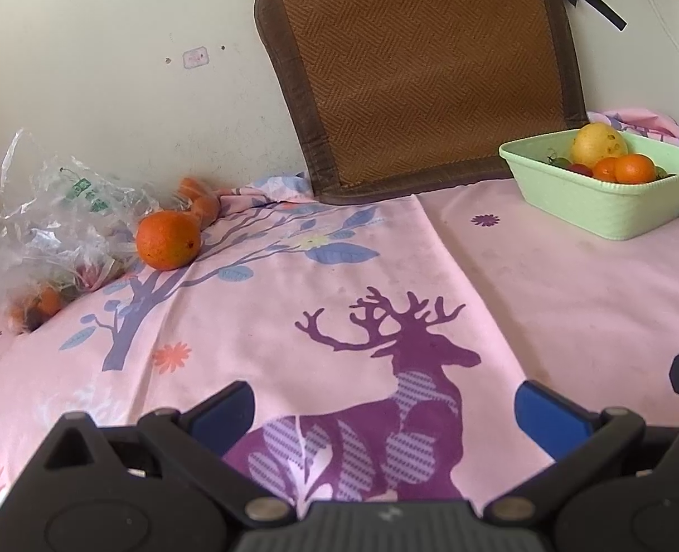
| distance camera to the point at 272,205 | 21 in |
| distance camera to the point at 178,172 | 22 in |
| distance camera to the point at 217,82 | 19 in |
| distance camera to the point at 566,182 | 11 in |
